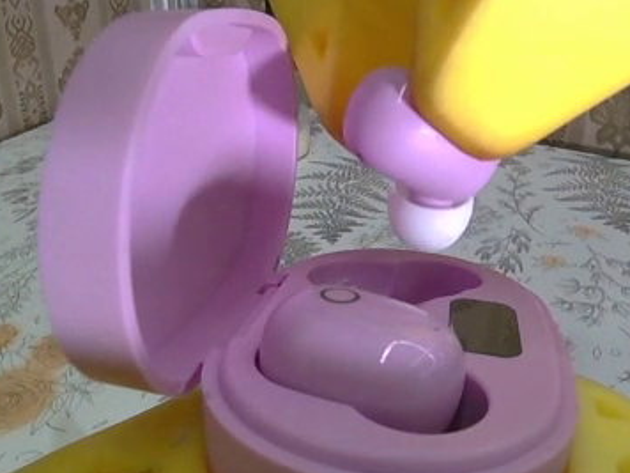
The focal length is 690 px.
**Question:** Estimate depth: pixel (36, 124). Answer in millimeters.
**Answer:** Close to 726 mm.

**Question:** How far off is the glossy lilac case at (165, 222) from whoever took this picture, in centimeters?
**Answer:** It's roughly 8.2 cm from the lens.

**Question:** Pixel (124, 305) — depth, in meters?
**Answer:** Around 0.060 m.

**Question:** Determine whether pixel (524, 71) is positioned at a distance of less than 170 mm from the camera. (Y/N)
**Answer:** Y

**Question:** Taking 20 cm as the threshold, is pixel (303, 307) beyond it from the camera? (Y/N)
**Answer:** N

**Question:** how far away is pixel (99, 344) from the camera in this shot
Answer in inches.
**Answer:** Maybe 2.5 in.

